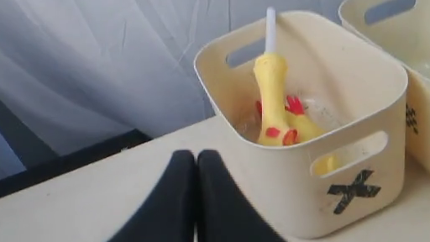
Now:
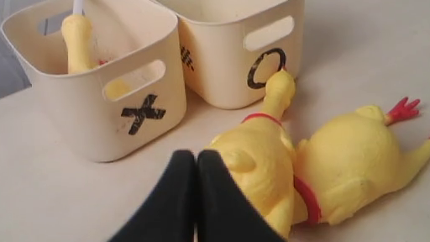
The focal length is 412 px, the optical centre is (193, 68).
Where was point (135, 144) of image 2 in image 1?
[340, 223]
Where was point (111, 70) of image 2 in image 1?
[323, 144]
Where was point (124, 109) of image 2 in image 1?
[332, 186]
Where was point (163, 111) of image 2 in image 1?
[377, 188]
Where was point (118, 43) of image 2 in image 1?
[311, 76]
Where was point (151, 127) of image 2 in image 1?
[361, 204]
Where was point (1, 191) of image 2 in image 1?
out of view
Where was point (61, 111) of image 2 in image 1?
[256, 176]
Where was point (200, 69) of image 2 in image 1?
[428, 135]
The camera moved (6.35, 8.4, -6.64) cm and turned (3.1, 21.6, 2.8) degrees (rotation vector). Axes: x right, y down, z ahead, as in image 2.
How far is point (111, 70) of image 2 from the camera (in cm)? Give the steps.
In image 1: (323, 144)
Lens distortion: small
Without the rotation = (323, 144) rotated by (-3.1, -21.6, -2.8) degrees = (168, 161)
Disparity in y = 161 − 70 = 91 px
Pixels from centre = 161 − 68 = 93 px
Depth = (focal length × move down − pixels from centre × move ahead) / disparity = (412 × 8.4 − 93 × (-6.64)) / 91 = (3460.8 − (-617.52)) / 91 = 4078.32 / 91 = 44.8 cm
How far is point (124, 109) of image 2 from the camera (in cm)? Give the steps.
In image 1: (332, 186)
Lens distortion: small
Without the rotation = (332, 186) rotated by (-3.1, -21.6, -2.8) degrees = (178, 201)
Disparity in y = 201 − 109 = 92 px
Pixels from centre = 201 − 68 = 133 px
Depth = (focal length × move down − pixels from centre × move ahead) / disparity = (412 × 8.4 − 133 × (-6.64)) / 92 = (3460.8 − (-883.12)) / 92 = 4343.92 / 92 = 47.2 cm
